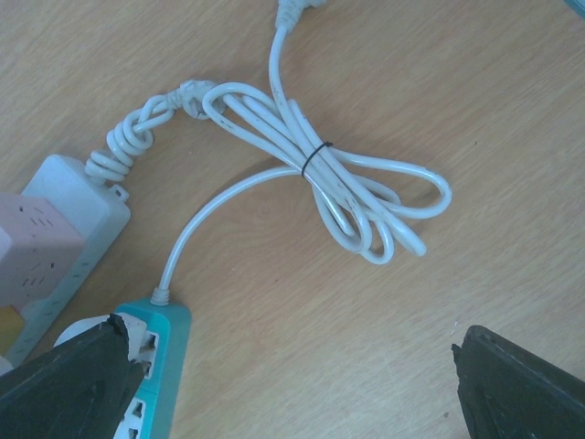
- What distance is pixel column 53, row 366 from the camera at?
- About 2.6 inches
- What distance is pixel column 377, row 148 from the camera at?
- About 10.2 inches
- What distance is pixel column 545, row 108 from the camera at?
- About 9.4 inches
- What distance is pixel column 101, row 112 from the camera at?
- About 12.4 inches
- What distance is pixel column 406, row 185 from the camera at?
- About 10.0 inches
- What distance is pixel column 387, row 324 from the camera at?
- About 9.9 inches
- distance pixel column 545, row 108 and pixel column 540, row 323
- About 5.6 inches
- How far is pixel column 101, row 112 from pixel column 377, row 148?
- About 9.5 inches
